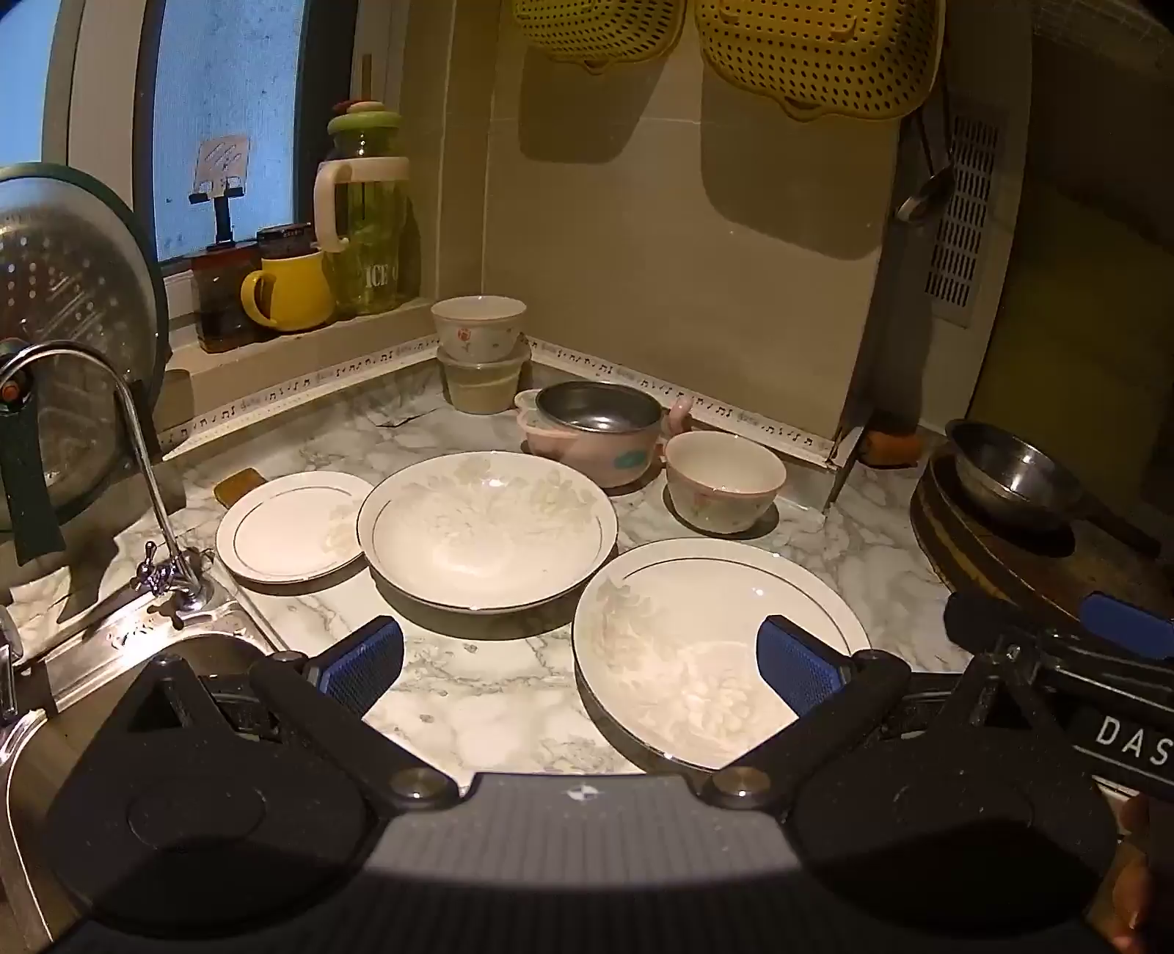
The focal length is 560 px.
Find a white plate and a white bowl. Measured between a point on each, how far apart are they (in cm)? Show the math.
White plate: at (491, 531), depth ≈ 46.0 cm
White bowl: at (475, 326), depth ≈ 57.9 cm
Difference across the image ≈ 21.8 cm
Depth difference = 57.9 − 46.0 = 11.9 cm
Total distance = √(difference across the image² + depth difference²) = √(21.8² + 11.9²) = 24.8 cm
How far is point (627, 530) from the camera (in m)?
0.489
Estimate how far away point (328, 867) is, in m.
0.043
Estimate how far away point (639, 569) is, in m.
0.400
